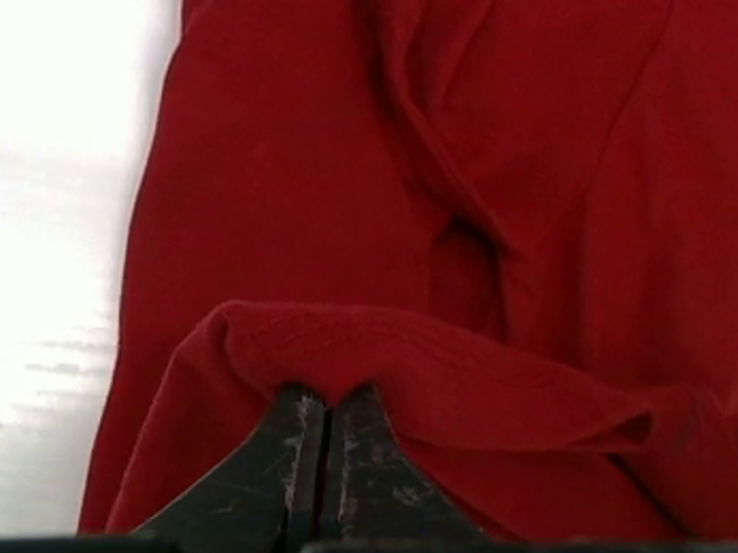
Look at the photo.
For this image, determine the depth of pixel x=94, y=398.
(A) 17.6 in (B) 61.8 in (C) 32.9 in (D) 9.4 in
(D) 9.4 in
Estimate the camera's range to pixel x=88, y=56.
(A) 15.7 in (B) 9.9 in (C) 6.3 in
(B) 9.9 in
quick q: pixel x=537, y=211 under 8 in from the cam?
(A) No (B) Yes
(A) No
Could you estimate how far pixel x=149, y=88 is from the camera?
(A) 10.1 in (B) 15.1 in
(A) 10.1 in
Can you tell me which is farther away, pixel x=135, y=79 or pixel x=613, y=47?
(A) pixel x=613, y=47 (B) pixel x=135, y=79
(A) pixel x=613, y=47
